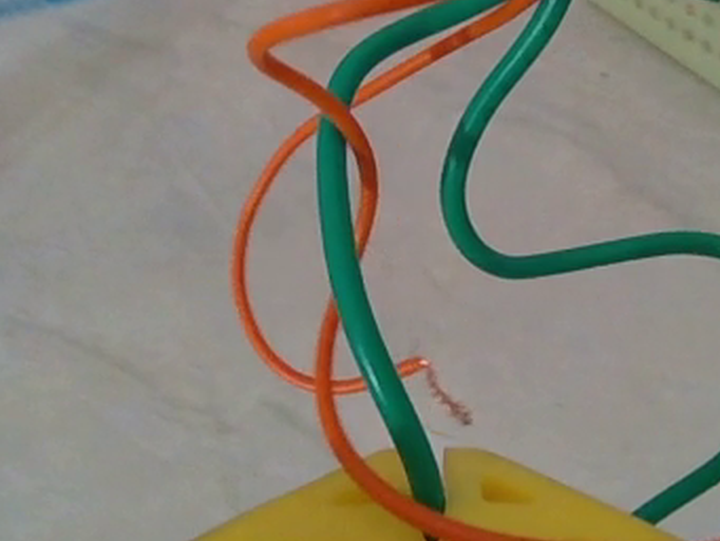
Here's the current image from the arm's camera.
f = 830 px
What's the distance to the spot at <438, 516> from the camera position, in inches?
~3 inches
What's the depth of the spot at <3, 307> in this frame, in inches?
~15 inches
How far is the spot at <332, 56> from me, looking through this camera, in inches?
~19 inches
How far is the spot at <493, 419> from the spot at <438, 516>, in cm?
~23 centimeters
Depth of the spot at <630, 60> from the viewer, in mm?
~448 millimeters
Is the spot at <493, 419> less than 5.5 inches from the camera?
no
